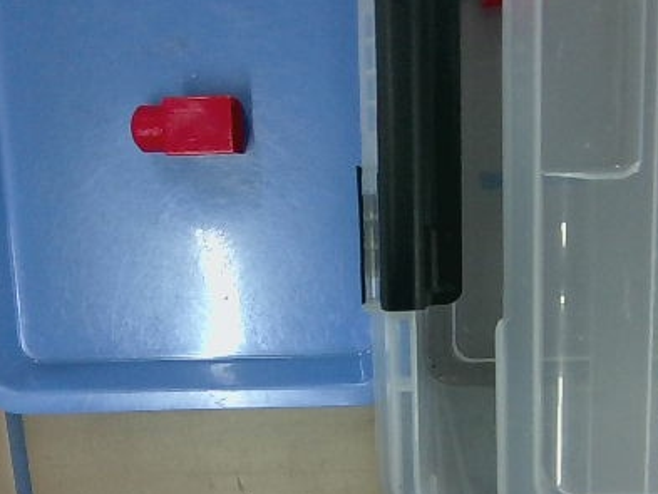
Pixel [245, 164] is how far from the camera (inches)?
Answer: 18.2 inches
Figure out whether pixel [136, 421] or pixel [380, 369] is nearer the camera.
Answer: pixel [380, 369]
Pixel [380, 369] from pixel [352, 446], distance (inches)?
Answer: 7.5 inches
